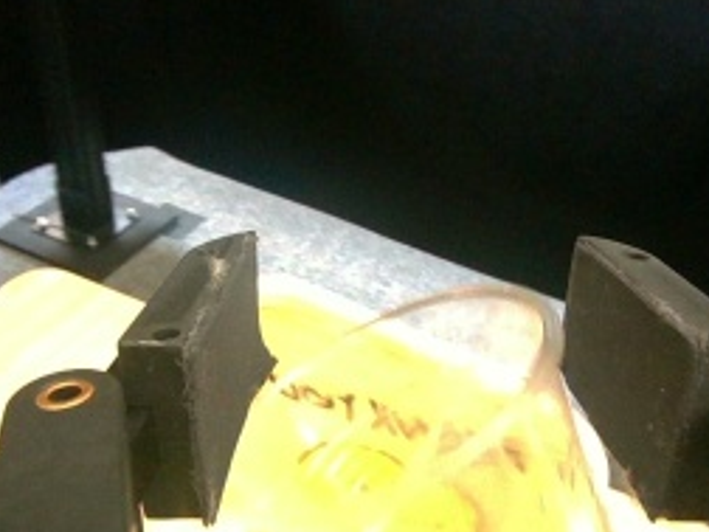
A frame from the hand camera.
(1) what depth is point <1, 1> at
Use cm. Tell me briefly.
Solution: 107.4 cm, roughly.
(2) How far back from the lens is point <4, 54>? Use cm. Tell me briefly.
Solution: About 113.1 cm from the camera.
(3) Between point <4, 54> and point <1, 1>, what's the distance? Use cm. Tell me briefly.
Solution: About 9.8 cm.
